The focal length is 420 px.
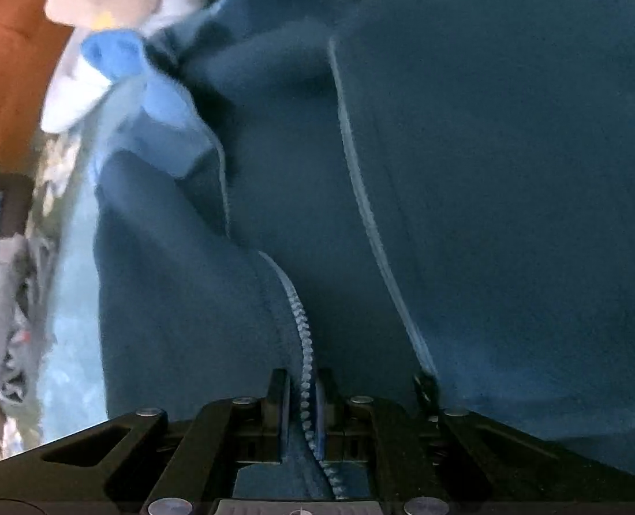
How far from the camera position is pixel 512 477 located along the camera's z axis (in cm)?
6.0

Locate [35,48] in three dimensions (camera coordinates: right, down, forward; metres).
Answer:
(-0.766, -0.595, 0.903)

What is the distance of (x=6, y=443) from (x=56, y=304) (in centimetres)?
32.5

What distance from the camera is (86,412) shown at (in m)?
0.360

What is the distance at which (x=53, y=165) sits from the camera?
687mm

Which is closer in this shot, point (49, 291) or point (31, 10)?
point (49, 291)

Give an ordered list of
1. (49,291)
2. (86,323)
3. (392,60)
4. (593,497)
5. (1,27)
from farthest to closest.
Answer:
(1,27), (49,291), (86,323), (392,60), (593,497)

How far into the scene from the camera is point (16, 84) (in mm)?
866

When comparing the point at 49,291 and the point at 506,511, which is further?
the point at 49,291

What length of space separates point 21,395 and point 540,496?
62.4 centimetres

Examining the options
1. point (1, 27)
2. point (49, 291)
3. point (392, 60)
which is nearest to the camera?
point (392, 60)

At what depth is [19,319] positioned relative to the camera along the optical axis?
0.487 metres

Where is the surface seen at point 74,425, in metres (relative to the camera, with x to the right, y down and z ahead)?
(-0.253, 0.173, 0.376)

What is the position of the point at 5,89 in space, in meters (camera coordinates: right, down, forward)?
(-0.798, -0.454, 0.843)

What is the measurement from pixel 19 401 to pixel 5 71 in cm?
89.2

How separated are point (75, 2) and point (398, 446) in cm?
55.6

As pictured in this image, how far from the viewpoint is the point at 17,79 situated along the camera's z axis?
0.866 meters

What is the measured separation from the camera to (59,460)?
0.205 feet

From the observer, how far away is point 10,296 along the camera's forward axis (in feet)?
1.627

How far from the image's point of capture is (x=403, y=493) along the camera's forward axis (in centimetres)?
5.9

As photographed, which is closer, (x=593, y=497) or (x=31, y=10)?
(x=593, y=497)

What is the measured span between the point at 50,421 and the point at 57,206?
0.345 m

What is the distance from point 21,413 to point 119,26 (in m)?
0.564
